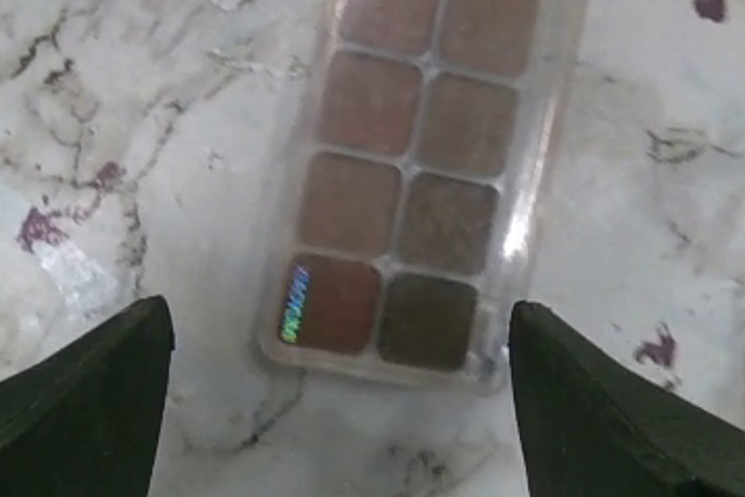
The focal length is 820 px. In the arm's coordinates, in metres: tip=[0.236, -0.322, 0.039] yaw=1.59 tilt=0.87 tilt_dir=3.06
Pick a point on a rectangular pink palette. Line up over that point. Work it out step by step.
Rectangular pink palette: pixel (433, 51)
Going straight down, the gripper lands at: (331, 306)
Error right in the picture ≈ 0.022 m
Error up in the picture ≈ 0.053 m
Picture right, in the arm's axes = (cos(yaw), sin(yaw)) = (cos(1.59), sin(1.59)) = (-0.019, 1.000)
Picture up, in the arm's axes = (-sin(yaw), cos(yaw)) = (-1.000, -0.019)
Move = error right × picture right + error up × picture up = 0.022 × (-0.019, 1.000) + 0.053 × (-1.000, -0.019) = (-0.053, 0.021) m
New position = tip + move = (0.236, -0.322) + (-0.053, 0.021) = (0.183, -0.301) m
Length of the move = √((-0.053)² + 0.021²) = 0.057 m
Lined up before moving (within 0.02 m)? 0.057 ≥ 0.02, so no
